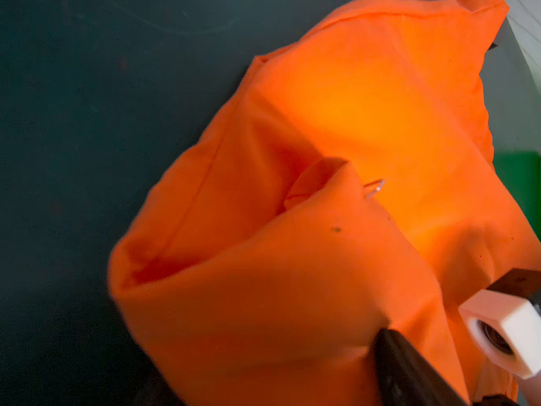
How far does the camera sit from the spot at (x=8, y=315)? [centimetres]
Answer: Looks like 7.5 cm.
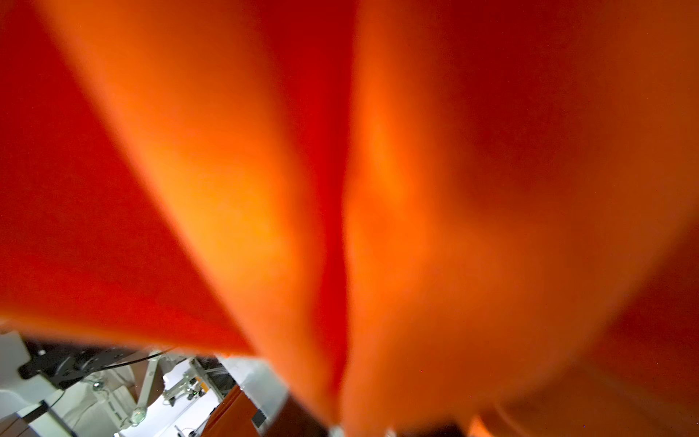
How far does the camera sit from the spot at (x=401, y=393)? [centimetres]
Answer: Looks like 6.4 cm.
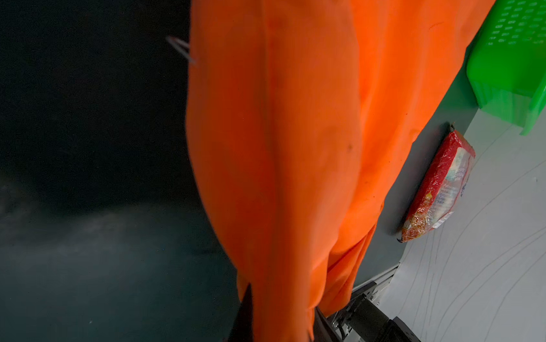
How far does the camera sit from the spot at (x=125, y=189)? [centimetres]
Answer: Looks like 9.6 cm.
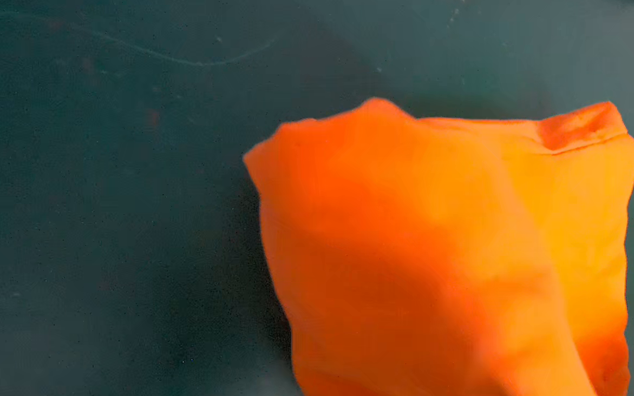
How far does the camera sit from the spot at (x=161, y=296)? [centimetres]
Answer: Looks like 11.9 cm.
